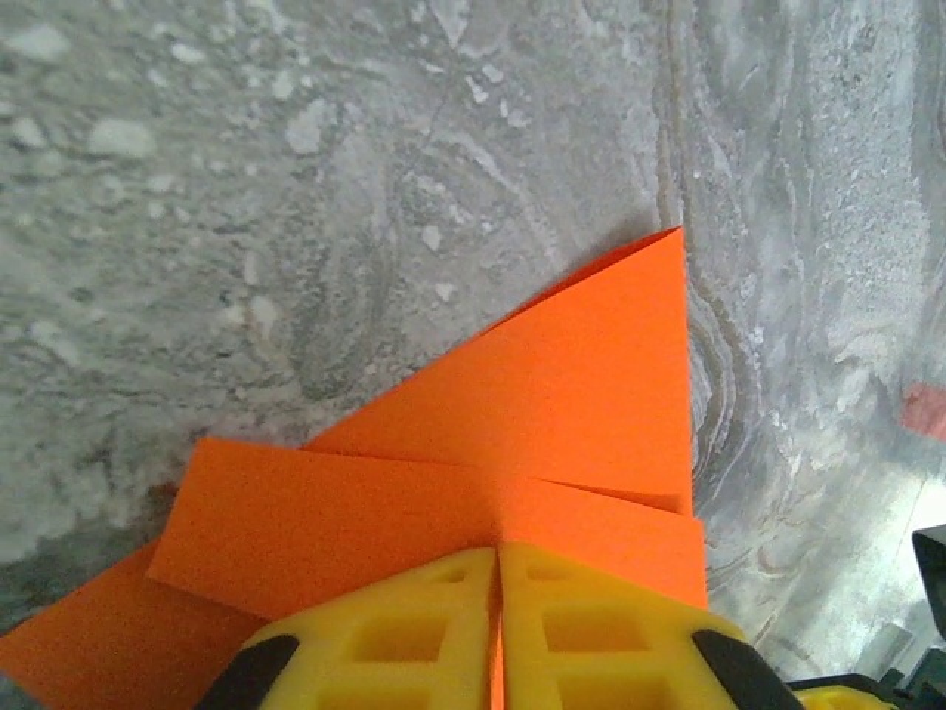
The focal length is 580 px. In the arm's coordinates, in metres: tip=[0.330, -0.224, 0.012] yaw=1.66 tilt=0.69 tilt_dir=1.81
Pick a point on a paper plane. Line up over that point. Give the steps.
Paper plane: pixel (562, 400)
Spot straight below the gripper: (487, 573)
Gap right in the picture ≈ 0.011 m
Gap up in the picture ≈ 0.028 m
Picture right, in the arm's axes = (cos(yaw), sin(yaw)) = (cos(1.66), sin(1.66)) = (-0.089, 0.996)
Picture up, in the arm's axes = (-sin(yaw), cos(yaw)) = (-0.996, -0.089)
Move = gap right × picture right + gap up × picture up = 0.011 × (-0.089, 0.996) + 0.028 × (-0.996, -0.089) = (-0.029, 0.008) m
Goal = tip + move = (0.330, -0.224) + (-0.029, 0.008) = (0.301, -0.216) m
Distance to move = √((-0.029)² + 0.008²) = 0.030 m
Lined up to begin with (within 0.02 m)? 0.030 ≥ 0.02, so no
